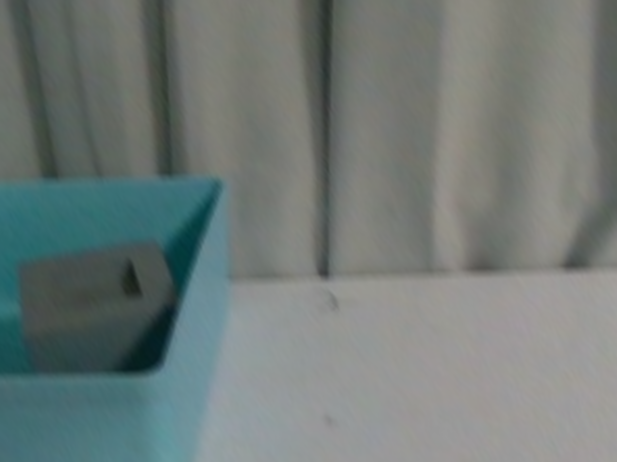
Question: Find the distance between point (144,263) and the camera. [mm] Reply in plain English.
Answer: From the viewpoint of this photo, point (144,263) is 518 mm away.

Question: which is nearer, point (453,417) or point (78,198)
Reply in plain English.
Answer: Depth-wise, of point (453,417) and point (78,198), the nearer is point (453,417).

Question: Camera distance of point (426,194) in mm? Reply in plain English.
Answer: Looking through the camera, point (426,194) is about 624 mm away.

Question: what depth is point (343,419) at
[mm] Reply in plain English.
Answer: Point (343,419) has a depth from the camera of 510 mm.

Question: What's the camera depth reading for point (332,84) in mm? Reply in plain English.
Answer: From where the picture was taken, point (332,84) is about 585 mm away.

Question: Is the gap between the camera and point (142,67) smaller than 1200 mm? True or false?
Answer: True

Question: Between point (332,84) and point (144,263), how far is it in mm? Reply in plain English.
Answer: The real-world distance between point (144,263) and point (332,84) is approximately 183 mm.

